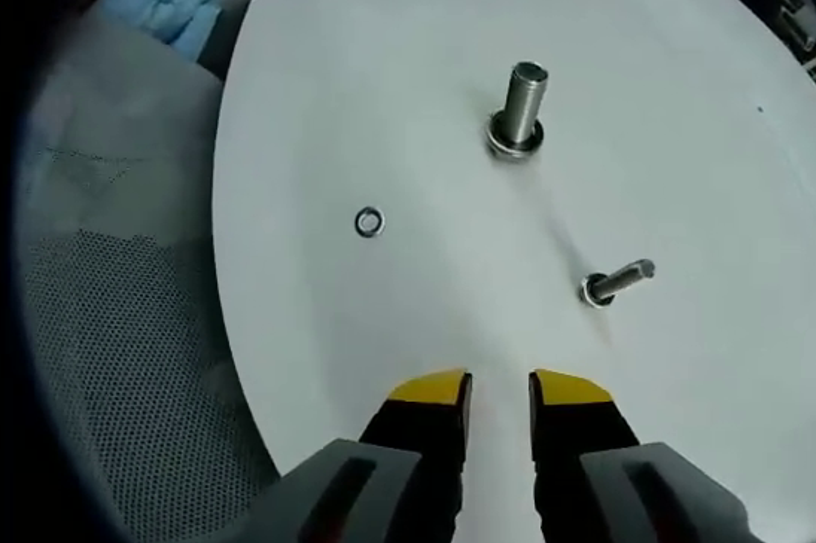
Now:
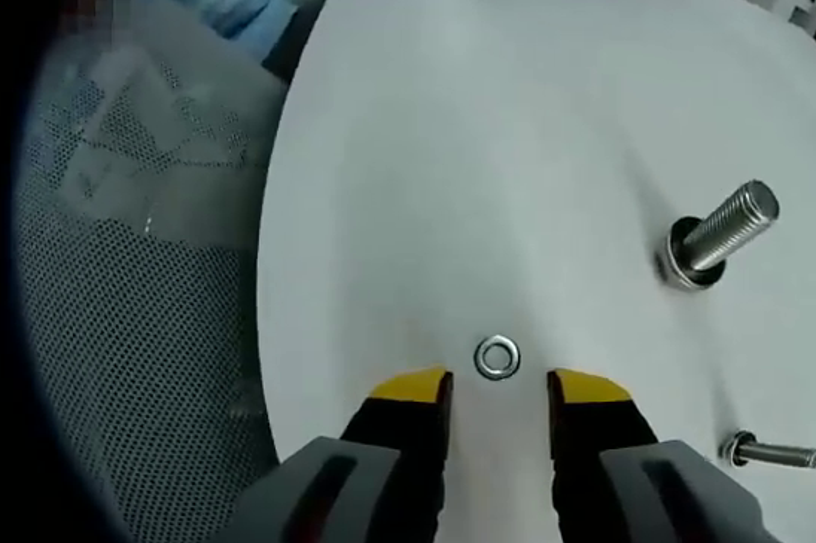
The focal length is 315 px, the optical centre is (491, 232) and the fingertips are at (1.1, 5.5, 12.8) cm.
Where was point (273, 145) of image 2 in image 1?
[214, 148]
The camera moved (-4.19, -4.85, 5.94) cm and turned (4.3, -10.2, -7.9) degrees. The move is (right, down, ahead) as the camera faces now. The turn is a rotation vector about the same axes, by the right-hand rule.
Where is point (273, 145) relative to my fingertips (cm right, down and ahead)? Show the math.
In image 1: (214, 148)
Lens distortion: too large to triangulate
Depth: about 19.9 cm
Right of the camera: about -17.4 cm
Down from the camera: about -7.0 cm
From the fingertips = (right, down, depth) - fingertips = (-17.4, -7.0, 19.9) - (1.1, 5.5, 12.8) = (-18.5, -12.5, 7.1) cm
Is that point where the fingertips would close? no
